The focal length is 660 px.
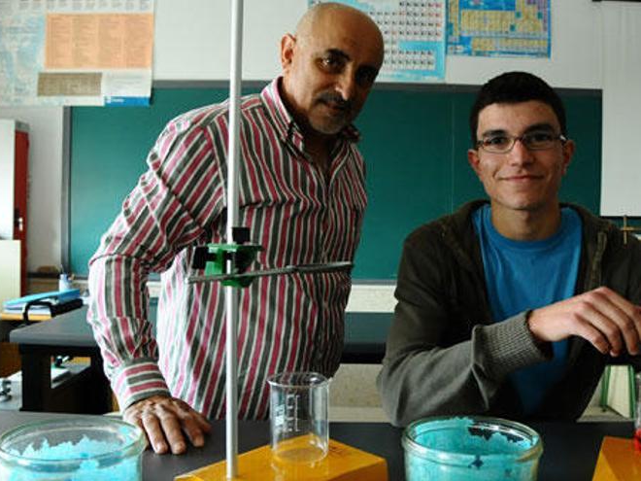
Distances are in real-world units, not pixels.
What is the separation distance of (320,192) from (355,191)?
0.60 feet

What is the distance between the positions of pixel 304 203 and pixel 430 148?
8.78 feet

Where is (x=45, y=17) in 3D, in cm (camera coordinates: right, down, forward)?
(-168, -135, 405)

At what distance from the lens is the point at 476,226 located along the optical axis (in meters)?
1.45

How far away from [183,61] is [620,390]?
3257 mm

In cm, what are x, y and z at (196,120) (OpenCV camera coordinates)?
(-26, -25, 138)

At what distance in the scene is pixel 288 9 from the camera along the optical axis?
397cm

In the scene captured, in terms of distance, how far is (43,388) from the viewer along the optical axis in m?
2.43

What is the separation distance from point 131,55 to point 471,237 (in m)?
3.19

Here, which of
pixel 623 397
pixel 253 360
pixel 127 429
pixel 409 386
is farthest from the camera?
pixel 623 397

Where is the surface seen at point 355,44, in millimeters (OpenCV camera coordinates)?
(77, -426, 1428)

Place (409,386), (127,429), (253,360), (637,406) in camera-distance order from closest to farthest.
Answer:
(127,429) → (637,406) → (409,386) → (253,360)

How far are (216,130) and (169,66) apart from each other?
2842 mm

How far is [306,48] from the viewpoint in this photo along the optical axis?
4.83 feet

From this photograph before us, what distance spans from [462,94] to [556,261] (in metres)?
2.78

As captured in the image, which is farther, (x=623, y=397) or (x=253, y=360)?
(x=623, y=397)

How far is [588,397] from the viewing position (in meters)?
1.36

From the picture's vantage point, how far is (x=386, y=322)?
256 centimetres

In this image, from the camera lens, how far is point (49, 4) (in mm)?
4048

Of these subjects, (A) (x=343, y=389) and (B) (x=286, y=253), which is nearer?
(B) (x=286, y=253)

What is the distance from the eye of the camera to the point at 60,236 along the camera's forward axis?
13.5 ft

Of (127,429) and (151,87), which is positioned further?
(151,87)

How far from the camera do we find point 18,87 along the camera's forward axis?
4084 mm
